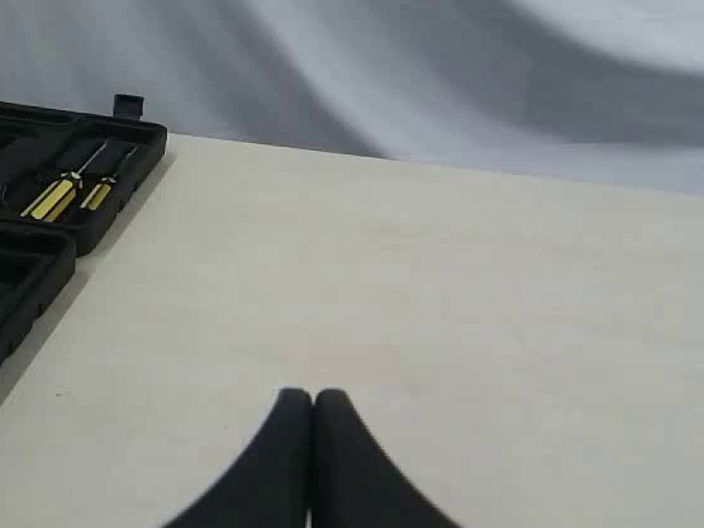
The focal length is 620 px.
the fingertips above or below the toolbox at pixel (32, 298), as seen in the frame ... below
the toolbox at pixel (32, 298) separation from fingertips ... 12.1 inches
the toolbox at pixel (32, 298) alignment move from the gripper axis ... left 6.3 inches, then down 2.8 inches
